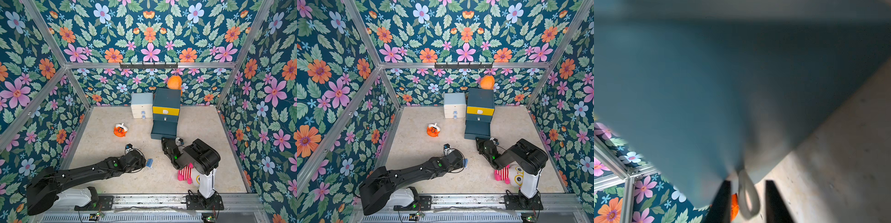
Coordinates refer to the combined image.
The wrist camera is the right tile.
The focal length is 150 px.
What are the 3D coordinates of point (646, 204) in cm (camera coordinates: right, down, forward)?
(-41.6, 37.6, 70.2)

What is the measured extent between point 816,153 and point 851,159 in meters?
0.021

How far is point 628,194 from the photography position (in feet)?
2.271

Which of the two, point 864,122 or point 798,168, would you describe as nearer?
point 864,122

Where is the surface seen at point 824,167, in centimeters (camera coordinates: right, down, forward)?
(4.5, 2.8, 8.5)

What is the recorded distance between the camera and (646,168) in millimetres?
756

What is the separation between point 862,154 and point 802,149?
38 millimetres

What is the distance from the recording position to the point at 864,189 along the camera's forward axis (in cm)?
6.5

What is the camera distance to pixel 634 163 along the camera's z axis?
0.721m

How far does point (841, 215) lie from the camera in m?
0.080

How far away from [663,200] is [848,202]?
0.829 meters

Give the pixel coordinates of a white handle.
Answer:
(747, 195)

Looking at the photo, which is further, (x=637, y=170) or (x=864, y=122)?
(x=637, y=170)

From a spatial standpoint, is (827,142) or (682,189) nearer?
(827,142)

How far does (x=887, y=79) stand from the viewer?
49mm

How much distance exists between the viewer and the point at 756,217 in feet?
0.807

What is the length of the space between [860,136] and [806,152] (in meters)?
0.037

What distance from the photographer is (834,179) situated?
80mm
